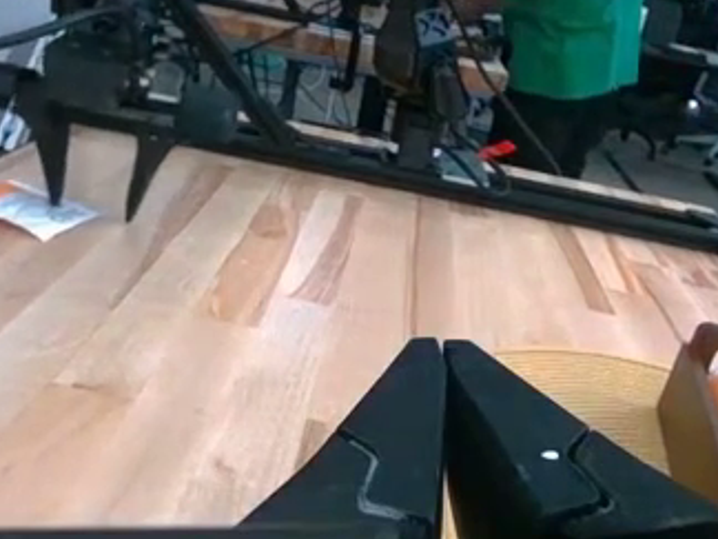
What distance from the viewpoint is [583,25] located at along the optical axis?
1.171m

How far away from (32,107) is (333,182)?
0.943 ft

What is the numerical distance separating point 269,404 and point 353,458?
1.035 feet

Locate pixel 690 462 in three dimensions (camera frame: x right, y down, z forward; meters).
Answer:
(0.172, 0.100, 0.366)

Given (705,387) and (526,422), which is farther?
(705,387)

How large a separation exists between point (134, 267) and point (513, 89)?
93.1 centimetres

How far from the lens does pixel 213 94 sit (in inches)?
20.62

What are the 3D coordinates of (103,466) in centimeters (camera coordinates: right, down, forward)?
(-11.2, 8.6, 32.0)

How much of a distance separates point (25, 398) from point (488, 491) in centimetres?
32.5

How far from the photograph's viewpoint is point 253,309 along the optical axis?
0.463 m

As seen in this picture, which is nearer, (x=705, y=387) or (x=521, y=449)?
(x=521, y=449)

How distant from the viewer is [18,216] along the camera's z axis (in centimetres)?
52.1

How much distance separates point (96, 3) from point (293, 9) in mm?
1205

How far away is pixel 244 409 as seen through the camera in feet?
1.220

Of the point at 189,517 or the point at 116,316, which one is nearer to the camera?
the point at 189,517

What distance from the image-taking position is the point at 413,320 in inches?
19.02

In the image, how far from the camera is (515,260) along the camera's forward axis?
60.9cm

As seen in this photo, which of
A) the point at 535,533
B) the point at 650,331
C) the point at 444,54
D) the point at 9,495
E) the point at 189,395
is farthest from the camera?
the point at 444,54

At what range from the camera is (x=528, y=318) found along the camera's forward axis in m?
0.514

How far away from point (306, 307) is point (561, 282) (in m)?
0.226

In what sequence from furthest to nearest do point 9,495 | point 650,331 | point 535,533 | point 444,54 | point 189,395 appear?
point 444,54 → point 650,331 → point 189,395 → point 9,495 → point 535,533

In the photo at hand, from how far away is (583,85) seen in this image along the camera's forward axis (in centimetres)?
121.5

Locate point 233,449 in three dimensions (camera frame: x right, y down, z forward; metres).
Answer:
(-0.059, 0.085, 0.343)
